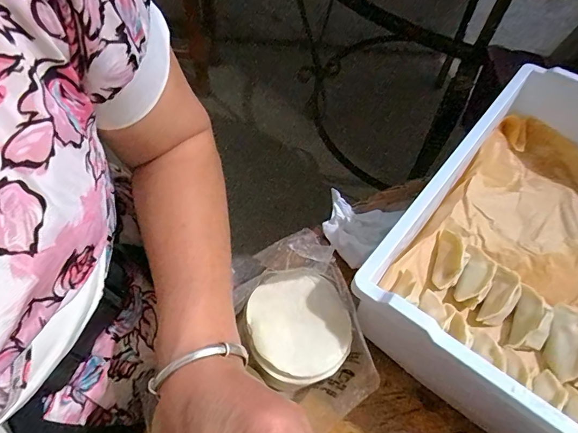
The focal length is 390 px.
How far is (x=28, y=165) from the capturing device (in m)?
0.170

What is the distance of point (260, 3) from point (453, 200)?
1059 mm

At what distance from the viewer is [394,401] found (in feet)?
1.112

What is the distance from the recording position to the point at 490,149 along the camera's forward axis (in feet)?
1.619

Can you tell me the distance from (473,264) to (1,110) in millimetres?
394

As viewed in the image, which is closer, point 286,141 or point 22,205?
point 22,205

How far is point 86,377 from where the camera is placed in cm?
28.3

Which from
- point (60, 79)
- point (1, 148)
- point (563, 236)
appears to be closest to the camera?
point (1, 148)

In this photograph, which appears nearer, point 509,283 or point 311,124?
point 509,283

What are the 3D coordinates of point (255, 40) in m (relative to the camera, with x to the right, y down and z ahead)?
(-0.109, -0.577, 1.295)

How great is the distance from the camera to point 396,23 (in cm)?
59.9

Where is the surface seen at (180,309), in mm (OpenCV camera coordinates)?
(-69, 59, 251)

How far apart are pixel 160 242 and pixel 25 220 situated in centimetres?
10.8

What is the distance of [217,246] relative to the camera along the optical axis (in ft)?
0.958

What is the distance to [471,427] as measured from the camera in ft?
1.075

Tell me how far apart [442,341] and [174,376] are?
0.173 metres

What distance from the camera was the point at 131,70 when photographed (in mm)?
214

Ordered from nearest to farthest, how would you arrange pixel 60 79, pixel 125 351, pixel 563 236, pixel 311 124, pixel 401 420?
pixel 60 79 < pixel 125 351 < pixel 401 420 < pixel 563 236 < pixel 311 124

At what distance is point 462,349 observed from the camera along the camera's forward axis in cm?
26.1

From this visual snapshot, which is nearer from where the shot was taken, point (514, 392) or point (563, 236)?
point (514, 392)

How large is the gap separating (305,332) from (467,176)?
9.74 inches

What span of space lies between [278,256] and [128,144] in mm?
140

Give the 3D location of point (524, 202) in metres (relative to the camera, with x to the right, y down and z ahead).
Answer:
(0.280, -0.017, 0.466)
